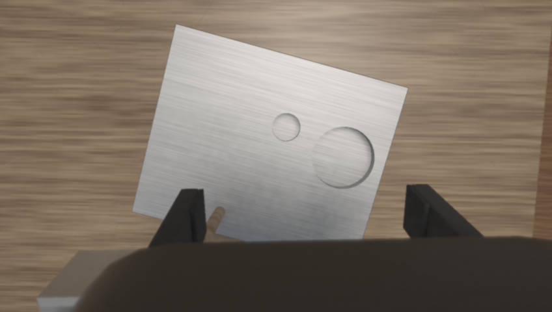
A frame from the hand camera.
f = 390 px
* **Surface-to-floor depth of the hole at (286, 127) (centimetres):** 0.6
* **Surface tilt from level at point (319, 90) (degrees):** 0
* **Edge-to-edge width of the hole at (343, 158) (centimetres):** 3.3
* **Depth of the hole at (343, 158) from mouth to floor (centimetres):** 0.7
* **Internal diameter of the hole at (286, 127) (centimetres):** 1.5
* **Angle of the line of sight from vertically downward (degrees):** 6
